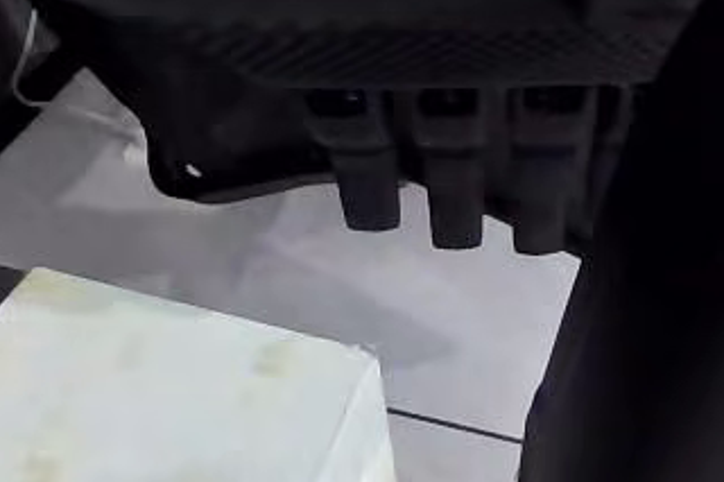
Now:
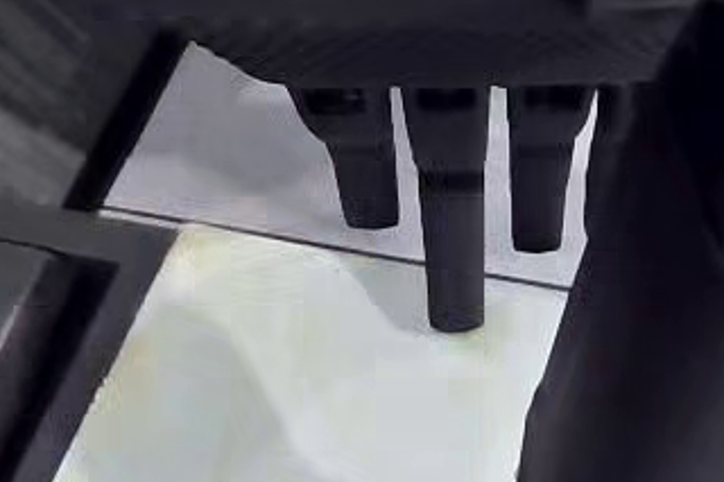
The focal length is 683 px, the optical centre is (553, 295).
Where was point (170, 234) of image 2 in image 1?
[19, 273]
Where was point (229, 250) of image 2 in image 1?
[72, 289]
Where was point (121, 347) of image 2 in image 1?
out of view
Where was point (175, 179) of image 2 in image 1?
out of view
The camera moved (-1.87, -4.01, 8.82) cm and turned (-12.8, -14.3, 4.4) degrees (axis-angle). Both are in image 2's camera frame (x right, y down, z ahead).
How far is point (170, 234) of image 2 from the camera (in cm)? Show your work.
In image 1: (19, 273)
Lens distortion: small
Without the rotation = (19, 273) rotated by (12.8, 14.3, -4.4) degrees = (239, 161)
Shift in y = 161 − 234 = -73 px
Pixels from centre = 161 − 295 = -134 px
Depth = (focal length × move down − pixels from centre × move ahead) / shift = (683 × (-4.01) − (-134) × 8.82) / (-73) = (-2738.83 − (-1181.88)) / (-73) = -1556.95 / (-73) = 21.3 cm
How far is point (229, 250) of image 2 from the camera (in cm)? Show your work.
In image 1: (72, 289)
Lens distortion: small
Without the rotation = (72, 289) rotated by (12.8, 14.3, -4.4) degrees = (282, 171)
Shift in y = 171 − 250 = -79 px
Pixels from centre = 171 − 295 = -124 px
Depth = (focal length × move down − pixels from centre × move ahead) / shift = (683 × (-4.01) − (-124) × 8.82) / (-79) = (-2738.83 − (-1093.68)) / (-79) = -1645.15 / (-79) = 20.8 cm
